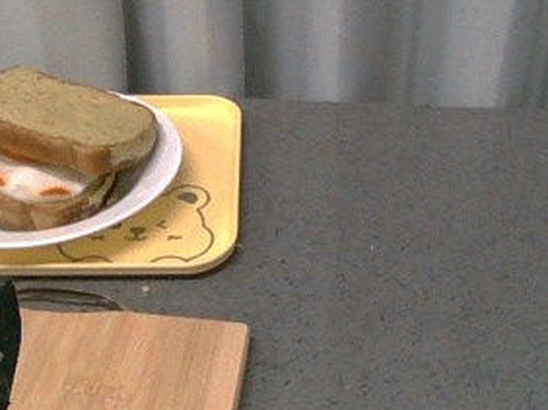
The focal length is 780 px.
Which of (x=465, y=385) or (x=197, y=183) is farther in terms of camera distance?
(x=197, y=183)

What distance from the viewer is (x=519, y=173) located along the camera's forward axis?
24.25 inches

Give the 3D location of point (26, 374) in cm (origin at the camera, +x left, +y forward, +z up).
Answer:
(13.5, 42.7, -9.1)

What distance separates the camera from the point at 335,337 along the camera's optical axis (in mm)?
469

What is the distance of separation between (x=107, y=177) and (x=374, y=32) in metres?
0.305

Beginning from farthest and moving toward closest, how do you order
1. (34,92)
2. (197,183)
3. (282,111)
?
(282,111) → (197,183) → (34,92)

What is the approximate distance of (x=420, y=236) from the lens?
54.9cm

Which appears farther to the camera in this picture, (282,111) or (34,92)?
(282,111)

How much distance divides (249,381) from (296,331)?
0.047 meters

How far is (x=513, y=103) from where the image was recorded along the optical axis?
0.728 meters

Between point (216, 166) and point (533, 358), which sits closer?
point (533, 358)

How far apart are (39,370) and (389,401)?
0.190 meters

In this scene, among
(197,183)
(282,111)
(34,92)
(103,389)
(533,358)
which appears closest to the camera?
(103,389)

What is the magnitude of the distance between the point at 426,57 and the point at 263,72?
0.514 ft

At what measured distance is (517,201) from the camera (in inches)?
23.02

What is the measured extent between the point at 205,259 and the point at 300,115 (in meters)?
0.223

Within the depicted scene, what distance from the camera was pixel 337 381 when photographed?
442 millimetres

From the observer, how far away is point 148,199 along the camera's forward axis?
20.22 inches

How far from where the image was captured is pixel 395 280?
0.511 m

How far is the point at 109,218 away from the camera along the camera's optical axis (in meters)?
0.502

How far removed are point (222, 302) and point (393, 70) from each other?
344 mm

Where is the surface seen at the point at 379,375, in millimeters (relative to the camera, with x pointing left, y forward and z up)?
(-59, 446, -95)

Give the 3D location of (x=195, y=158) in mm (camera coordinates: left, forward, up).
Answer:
(64, 626, 38)
